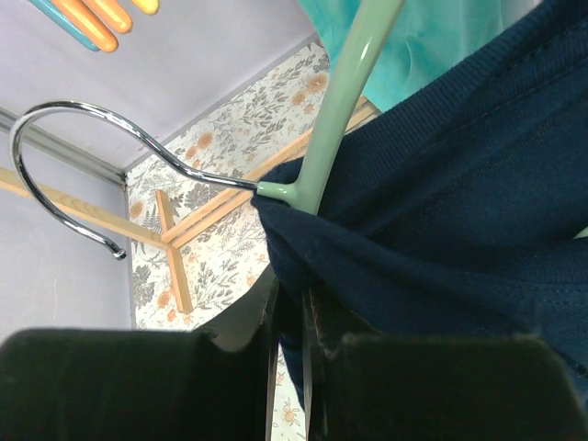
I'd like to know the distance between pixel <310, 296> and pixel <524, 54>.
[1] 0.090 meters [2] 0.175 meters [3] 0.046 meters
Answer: [1] 0.090 meters
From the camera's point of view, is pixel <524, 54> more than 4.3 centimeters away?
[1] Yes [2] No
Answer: [1] Yes
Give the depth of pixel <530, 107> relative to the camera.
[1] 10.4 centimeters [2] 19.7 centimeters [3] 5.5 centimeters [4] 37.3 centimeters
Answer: [1] 10.4 centimeters
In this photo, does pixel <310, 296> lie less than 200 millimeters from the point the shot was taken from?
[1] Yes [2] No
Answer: [1] Yes
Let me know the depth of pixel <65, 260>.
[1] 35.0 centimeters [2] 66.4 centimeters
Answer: [2] 66.4 centimeters
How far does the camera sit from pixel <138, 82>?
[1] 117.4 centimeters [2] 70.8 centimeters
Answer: [2] 70.8 centimeters
